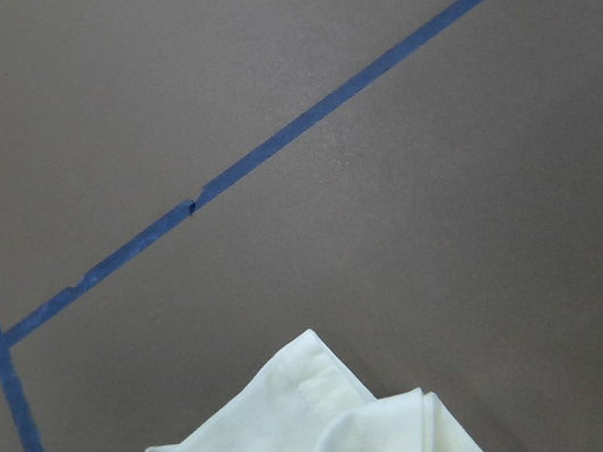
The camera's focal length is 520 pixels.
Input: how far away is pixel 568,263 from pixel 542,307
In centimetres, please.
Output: 2.2
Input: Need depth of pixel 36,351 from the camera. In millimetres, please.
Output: 262
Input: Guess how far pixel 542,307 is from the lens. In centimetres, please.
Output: 21.7
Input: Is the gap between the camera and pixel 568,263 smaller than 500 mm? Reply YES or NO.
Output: YES
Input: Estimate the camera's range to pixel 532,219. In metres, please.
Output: 0.233
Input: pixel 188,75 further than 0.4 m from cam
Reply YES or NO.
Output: NO
